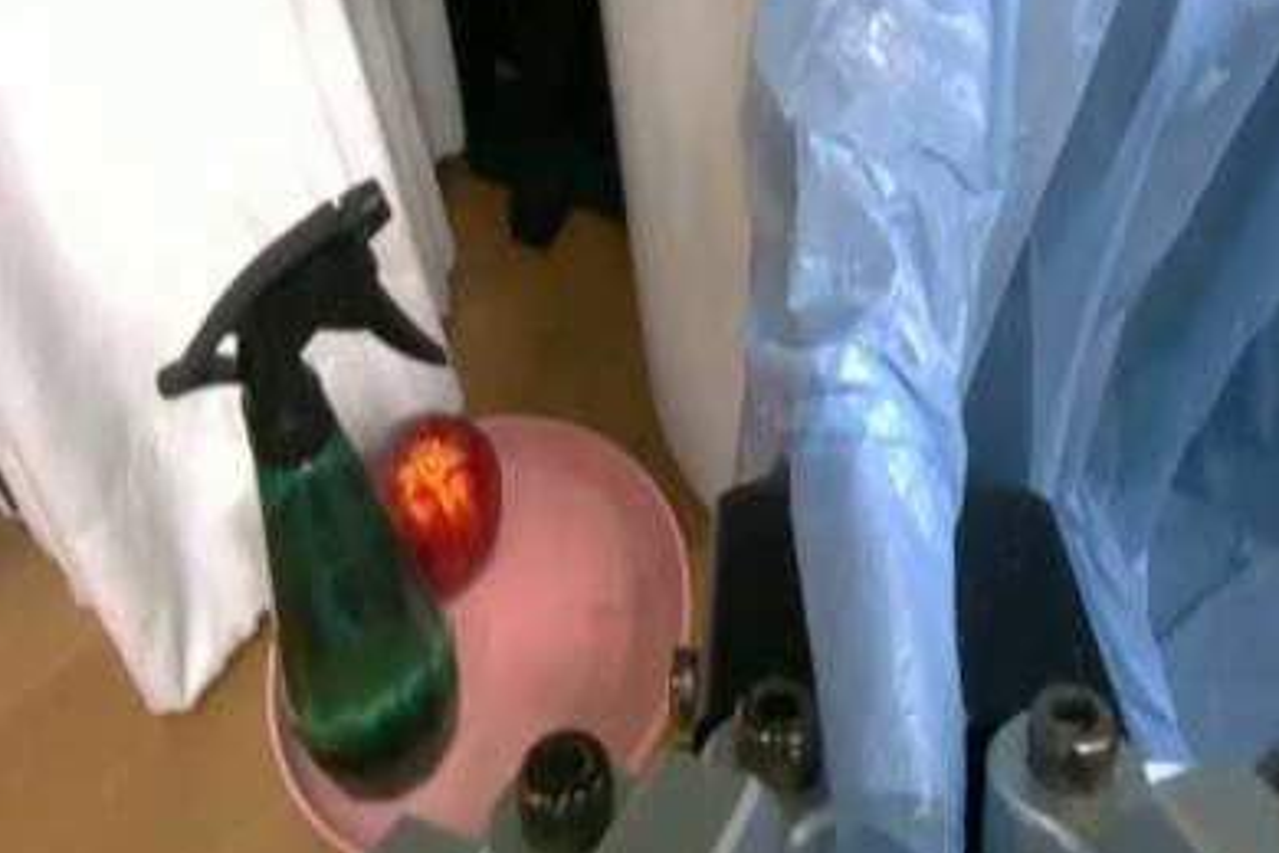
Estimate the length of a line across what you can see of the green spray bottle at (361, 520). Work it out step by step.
True size ≈ 20.5 cm
Opposite edges: (257, 257), (445, 733)
Size in the image = √((445 - 257)² + (733 - 257)²) = 512 px
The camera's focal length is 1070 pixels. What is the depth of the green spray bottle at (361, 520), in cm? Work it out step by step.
Distance from the camera = focal length × true size / size in the image = 1070 × 20.5 / 512 = 42.8 cm
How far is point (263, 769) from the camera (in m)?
0.526
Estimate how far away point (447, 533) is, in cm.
52.8
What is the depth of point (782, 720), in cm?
10.1
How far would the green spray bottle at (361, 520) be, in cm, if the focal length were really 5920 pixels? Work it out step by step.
Distance from the camera = focal length × true size / size in the image = 5920 × 20.5 / 512 = 237.0 cm
